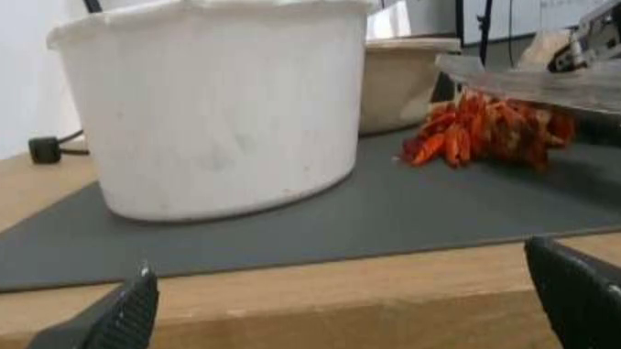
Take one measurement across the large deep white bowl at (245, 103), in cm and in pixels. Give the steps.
True size ≈ 18.3 cm
Opposite edges: (80, 116), (360, 95)
Size in pixels = √((360 - 80)² + (116 - 95)²) = 281 px
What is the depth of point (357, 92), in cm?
31.3
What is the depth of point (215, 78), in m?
0.240
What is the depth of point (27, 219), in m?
0.324
